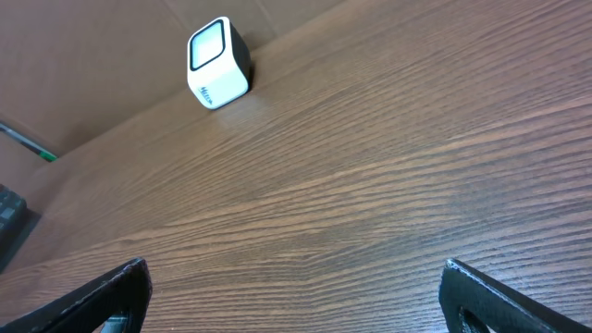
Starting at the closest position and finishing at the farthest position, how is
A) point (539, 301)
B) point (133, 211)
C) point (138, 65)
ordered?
1. point (539, 301)
2. point (133, 211)
3. point (138, 65)

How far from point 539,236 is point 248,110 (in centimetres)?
35.5

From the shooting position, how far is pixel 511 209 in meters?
0.18

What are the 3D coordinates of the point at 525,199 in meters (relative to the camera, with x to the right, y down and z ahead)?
(0.139, 0.020, 0.177)

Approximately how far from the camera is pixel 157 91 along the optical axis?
2.270ft

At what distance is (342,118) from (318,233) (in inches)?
5.12

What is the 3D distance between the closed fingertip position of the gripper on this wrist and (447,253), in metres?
0.13

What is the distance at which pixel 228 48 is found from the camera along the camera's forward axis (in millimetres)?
446

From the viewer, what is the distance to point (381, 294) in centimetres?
18.6

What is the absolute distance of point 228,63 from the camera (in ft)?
1.44

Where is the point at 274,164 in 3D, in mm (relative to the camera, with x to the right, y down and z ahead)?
(-20, -1, 322)

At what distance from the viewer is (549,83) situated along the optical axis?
0.706 ft

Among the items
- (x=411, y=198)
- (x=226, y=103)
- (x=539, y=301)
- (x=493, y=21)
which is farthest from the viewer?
(x=226, y=103)

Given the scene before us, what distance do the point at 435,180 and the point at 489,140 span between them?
0.05 metres

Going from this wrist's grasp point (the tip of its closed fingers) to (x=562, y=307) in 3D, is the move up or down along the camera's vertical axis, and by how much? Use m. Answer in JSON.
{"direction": "down", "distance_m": 0.033}

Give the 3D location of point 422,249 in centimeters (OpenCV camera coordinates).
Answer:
(8.2, 5.4, 19.0)

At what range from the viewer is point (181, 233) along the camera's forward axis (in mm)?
332

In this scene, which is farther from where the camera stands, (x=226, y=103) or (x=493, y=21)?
(x=226, y=103)

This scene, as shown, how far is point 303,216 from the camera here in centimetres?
25.7

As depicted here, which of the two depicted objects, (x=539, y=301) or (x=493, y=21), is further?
(x=493, y=21)

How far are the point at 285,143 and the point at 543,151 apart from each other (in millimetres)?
223

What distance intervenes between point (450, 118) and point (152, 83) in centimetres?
64.3

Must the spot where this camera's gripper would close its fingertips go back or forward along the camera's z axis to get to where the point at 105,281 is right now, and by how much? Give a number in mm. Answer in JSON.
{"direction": "back", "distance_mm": 20}

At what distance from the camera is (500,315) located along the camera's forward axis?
6.8 centimetres

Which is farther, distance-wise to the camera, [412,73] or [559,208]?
[412,73]

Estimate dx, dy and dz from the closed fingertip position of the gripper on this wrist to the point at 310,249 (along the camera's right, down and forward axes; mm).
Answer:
(13, 31, 139)

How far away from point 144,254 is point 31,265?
306mm
